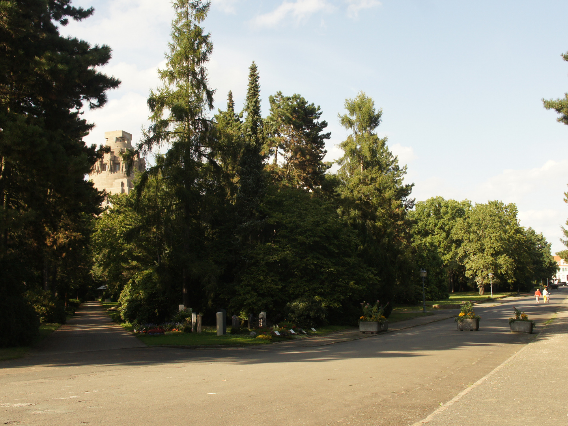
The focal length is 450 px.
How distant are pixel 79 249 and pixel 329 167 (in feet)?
79.2

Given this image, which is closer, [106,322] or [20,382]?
[20,382]

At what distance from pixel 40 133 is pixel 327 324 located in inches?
677

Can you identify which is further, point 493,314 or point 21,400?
point 493,314

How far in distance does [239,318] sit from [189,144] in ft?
31.3

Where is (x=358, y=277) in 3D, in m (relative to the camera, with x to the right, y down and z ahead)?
(4.24, 3.67, 25.68)

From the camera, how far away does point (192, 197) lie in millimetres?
23786

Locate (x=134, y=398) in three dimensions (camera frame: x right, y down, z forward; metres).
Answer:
(-2.74, 3.39, 8.30)

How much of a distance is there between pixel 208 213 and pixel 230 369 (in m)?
14.2

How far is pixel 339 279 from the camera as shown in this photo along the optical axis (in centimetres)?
2504

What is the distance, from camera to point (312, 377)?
34.6 feet

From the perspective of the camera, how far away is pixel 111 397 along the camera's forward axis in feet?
27.3

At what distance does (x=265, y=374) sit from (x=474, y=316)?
15.7 meters

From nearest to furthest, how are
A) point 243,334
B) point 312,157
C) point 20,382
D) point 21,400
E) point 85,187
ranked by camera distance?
point 21,400 → point 20,382 → point 85,187 → point 243,334 → point 312,157

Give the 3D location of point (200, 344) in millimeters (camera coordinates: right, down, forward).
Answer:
(-3294, 5174, 17828)

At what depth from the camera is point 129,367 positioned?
496 inches

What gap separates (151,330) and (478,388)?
16829 mm

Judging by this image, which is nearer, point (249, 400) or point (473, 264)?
point (249, 400)

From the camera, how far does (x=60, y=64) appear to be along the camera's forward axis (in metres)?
15.5

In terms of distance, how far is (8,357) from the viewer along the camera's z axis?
578 inches

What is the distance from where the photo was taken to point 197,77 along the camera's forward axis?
24.6m

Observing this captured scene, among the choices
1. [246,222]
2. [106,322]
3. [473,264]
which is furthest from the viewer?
[473,264]

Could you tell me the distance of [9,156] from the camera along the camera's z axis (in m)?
14.1
